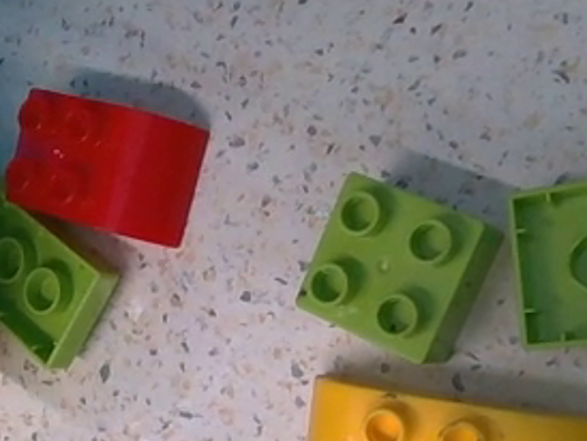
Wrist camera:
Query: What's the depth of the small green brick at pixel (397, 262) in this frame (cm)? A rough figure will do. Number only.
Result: 18
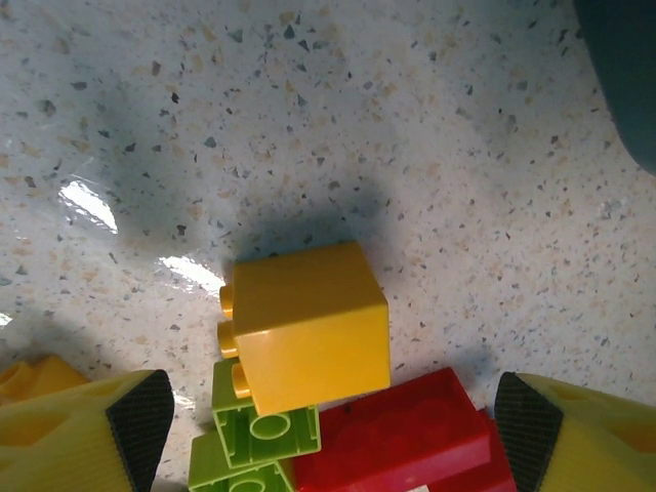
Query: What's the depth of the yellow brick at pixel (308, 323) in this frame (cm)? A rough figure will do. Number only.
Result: 10
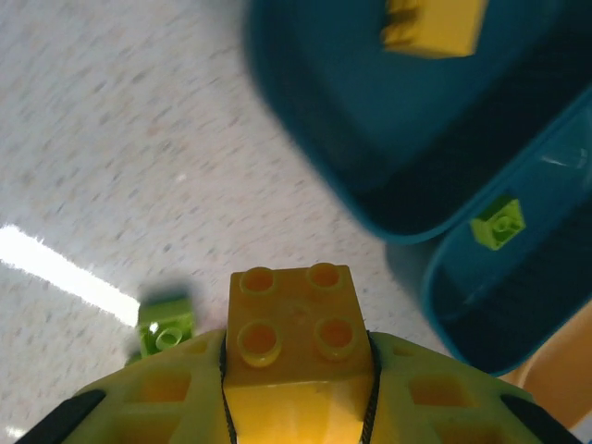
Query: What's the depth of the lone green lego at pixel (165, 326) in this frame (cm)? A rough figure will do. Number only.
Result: 21
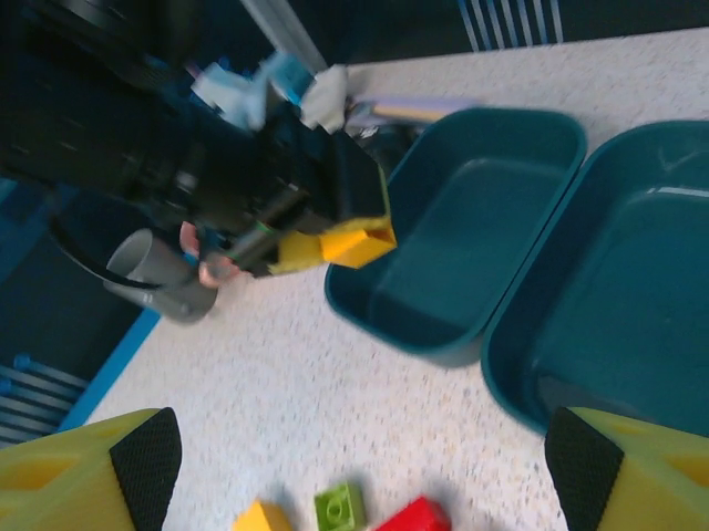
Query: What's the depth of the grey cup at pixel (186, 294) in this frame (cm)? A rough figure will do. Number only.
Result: 54
